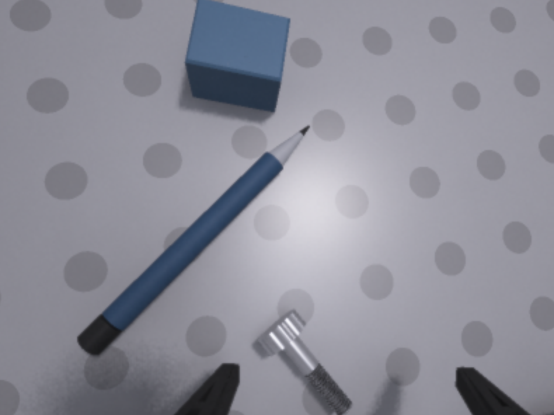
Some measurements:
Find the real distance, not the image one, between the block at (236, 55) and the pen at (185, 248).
78 millimeters
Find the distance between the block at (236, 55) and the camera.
162 millimeters
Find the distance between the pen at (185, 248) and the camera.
166 millimeters
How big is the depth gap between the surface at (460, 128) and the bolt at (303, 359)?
41 millimeters
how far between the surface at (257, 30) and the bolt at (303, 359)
130 millimeters
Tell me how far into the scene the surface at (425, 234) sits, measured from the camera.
187 millimeters
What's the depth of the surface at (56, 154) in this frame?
179 millimeters
